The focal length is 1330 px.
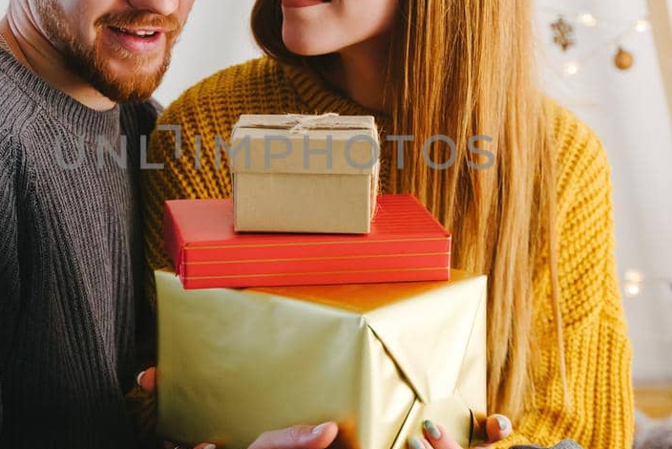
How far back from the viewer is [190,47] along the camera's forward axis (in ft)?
7.62

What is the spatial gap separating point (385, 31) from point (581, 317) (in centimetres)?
39

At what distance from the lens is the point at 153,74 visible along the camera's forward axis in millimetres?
1213

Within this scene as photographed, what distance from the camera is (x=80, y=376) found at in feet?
3.76

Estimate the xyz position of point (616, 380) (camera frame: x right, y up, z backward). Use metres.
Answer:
(0.31, -0.17, -1.52)

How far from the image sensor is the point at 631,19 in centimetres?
236

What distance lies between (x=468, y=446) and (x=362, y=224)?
237 mm

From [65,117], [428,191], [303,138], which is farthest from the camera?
[428,191]

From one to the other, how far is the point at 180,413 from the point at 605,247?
618 millimetres

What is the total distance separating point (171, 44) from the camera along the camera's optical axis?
1.23m

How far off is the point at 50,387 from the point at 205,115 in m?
0.46

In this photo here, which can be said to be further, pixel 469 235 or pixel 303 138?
pixel 469 235

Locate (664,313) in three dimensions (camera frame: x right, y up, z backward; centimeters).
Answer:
(61, -16, -250)

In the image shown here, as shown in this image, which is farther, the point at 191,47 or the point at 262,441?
the point at 191,47

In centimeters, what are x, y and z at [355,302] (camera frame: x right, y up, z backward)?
(1, -6, -98)

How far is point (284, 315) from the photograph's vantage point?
99 cm

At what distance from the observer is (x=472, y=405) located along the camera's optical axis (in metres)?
1.12

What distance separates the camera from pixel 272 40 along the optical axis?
1.53 meters

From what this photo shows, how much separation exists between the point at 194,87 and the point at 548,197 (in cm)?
42

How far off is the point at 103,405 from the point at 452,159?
1.54 feet

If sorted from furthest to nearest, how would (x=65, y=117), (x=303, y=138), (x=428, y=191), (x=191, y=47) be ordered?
1. (x=191, y=47)
2. (x=428, y=191)
3. (x=65, y=117)
4. (x=303, y=138)

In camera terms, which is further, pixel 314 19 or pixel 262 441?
pixel 314 19

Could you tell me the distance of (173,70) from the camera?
2.33m
